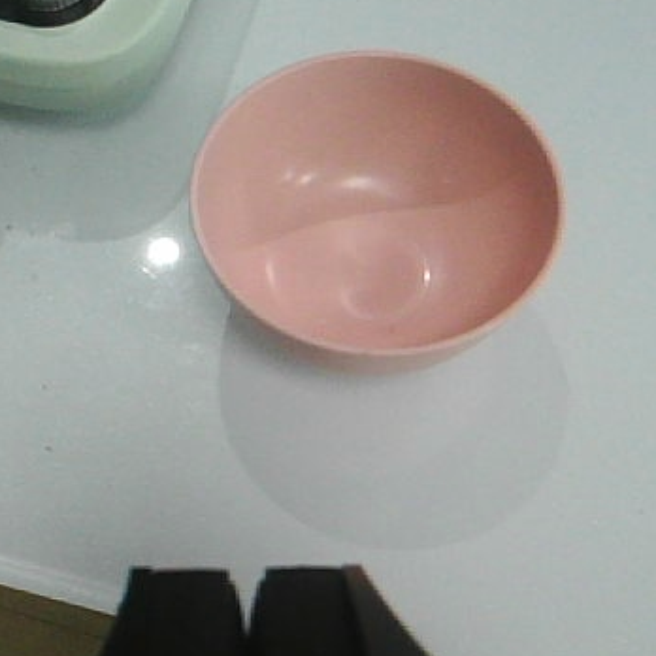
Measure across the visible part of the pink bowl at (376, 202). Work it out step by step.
True size ≈ 13.1 cm
Edges: (191, 200), (560, 209)
Size in the image = √((560 - 191)² + (209 - 200)²) = 369 px
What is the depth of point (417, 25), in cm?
44.8
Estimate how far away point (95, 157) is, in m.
0.418
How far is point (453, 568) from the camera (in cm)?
33.3
